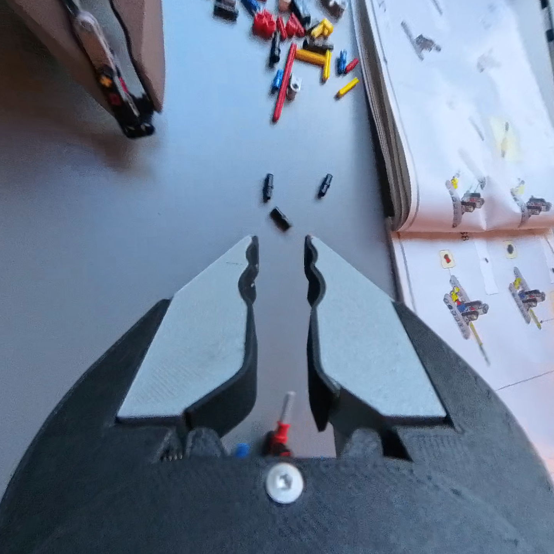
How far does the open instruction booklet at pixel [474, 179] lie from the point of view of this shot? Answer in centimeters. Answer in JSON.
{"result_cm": 23.2}
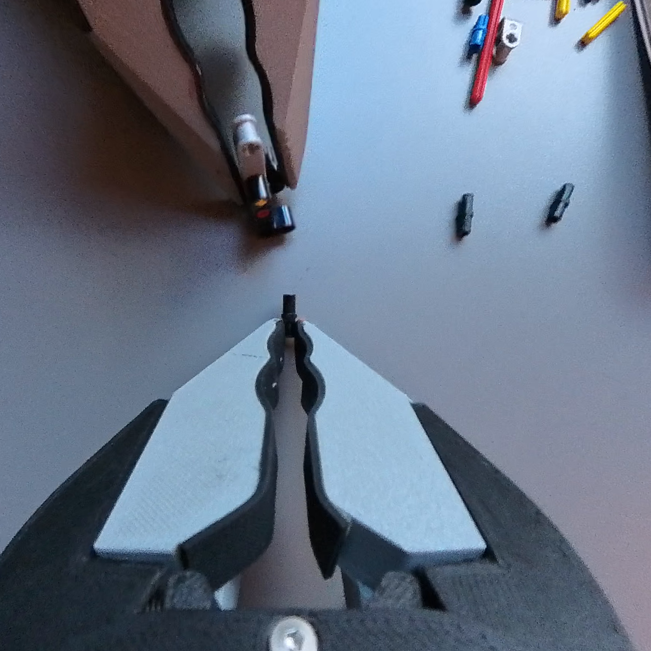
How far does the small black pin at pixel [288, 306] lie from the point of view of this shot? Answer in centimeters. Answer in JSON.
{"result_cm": 15.2}
